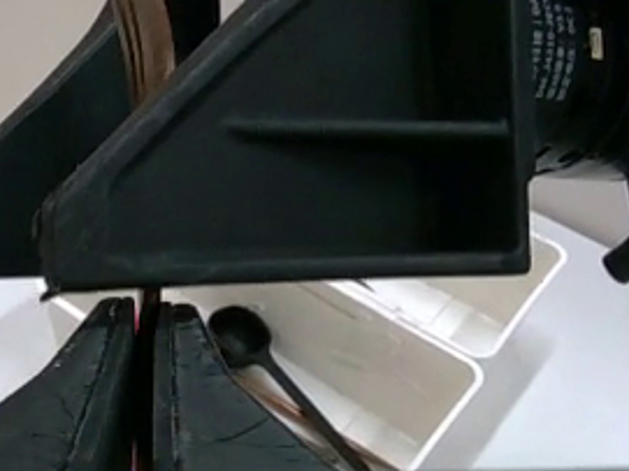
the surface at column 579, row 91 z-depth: 21.5 cm
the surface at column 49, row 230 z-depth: 11.9 cm
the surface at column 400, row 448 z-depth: 64.1 cm
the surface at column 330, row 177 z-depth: 14.9 cm
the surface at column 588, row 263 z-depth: 82.3 cm
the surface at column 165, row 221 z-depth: 12.9 cm
